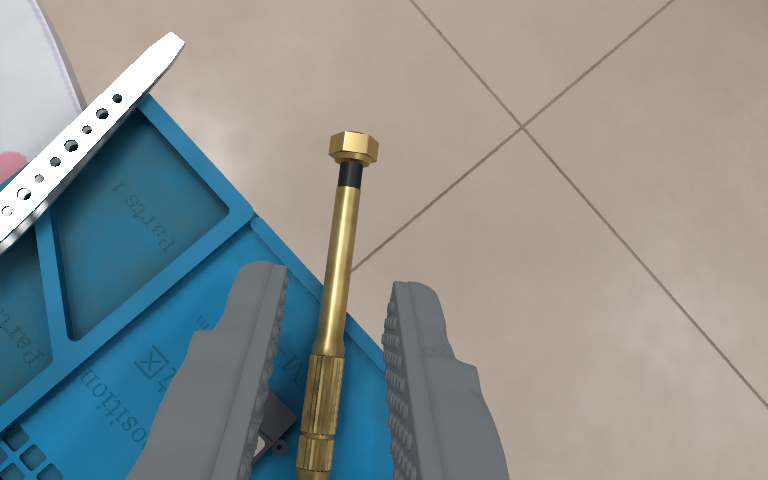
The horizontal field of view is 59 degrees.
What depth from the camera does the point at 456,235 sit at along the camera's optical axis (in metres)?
0.874

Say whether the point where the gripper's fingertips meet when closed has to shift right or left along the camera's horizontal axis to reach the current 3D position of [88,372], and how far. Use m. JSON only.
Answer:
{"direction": "left", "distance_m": 0.068}

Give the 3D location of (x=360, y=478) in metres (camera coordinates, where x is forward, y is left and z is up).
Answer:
(0.187, 0.006, -0.066)

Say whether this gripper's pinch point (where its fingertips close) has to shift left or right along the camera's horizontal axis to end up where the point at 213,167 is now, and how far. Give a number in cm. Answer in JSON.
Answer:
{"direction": "left", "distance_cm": 3.6}

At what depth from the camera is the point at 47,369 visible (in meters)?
0.178

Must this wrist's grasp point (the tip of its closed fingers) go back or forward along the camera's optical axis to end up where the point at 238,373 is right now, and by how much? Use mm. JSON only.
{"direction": "back", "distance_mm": 53}

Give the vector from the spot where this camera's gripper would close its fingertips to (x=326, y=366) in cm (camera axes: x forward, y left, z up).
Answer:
(1.4, 0.4, -1.8)

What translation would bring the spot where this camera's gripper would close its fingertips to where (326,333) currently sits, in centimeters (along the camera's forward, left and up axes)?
(1.7, 0.4, -1.0)

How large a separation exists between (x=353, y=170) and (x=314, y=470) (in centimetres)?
8.2

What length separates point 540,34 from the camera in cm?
93.4

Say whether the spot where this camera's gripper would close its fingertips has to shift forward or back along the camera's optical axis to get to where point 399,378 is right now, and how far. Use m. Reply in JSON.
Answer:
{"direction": "back", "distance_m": 0.036}

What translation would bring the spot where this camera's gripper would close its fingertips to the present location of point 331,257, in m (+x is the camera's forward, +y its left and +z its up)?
(0.021, 0.003, 0.011)

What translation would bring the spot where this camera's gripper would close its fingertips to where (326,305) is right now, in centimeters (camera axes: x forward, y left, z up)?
(1.8, 0.4, -0.2)

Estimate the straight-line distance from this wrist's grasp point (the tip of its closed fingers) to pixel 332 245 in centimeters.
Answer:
2.6

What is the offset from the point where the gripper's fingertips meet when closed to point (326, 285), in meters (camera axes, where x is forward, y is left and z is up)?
(0.020, 0.004, 0.003)

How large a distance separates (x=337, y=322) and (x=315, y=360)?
12mm

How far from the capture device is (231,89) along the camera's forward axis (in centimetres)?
86.8

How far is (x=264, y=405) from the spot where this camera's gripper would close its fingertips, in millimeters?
39

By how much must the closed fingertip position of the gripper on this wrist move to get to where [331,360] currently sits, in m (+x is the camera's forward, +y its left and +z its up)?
(0.014, 0.002, -0.017)
